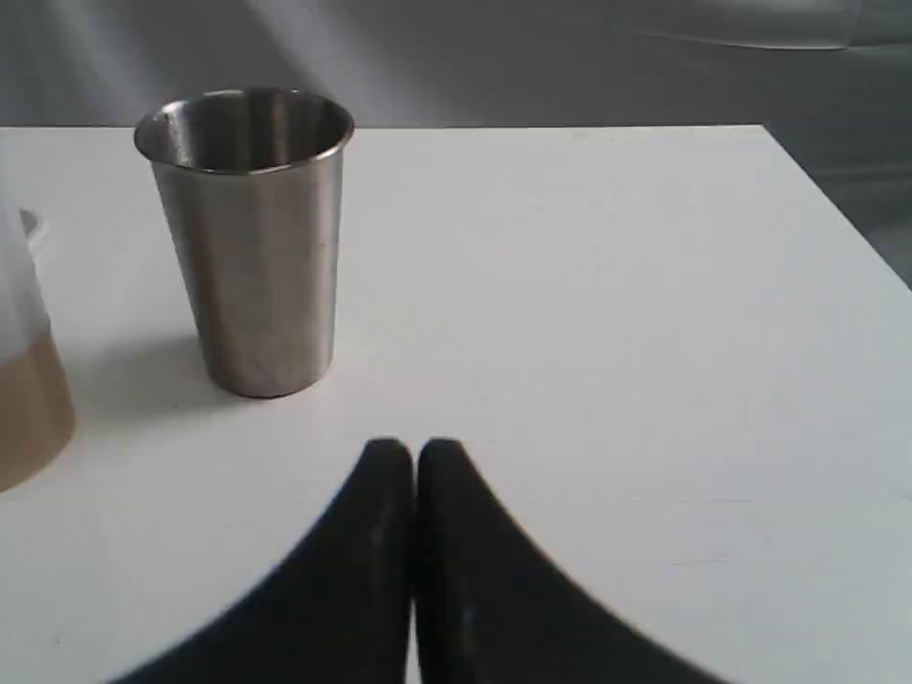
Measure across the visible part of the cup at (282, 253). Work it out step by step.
Real size ≈ 14.1 cm
Opposite edges: (229, 89), (322, 376)
Size in pixels = √((322 − 229)² + (376 − 89)²) = 302 px
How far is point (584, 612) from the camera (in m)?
0.074
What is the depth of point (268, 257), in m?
0.351
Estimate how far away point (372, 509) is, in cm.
9.3
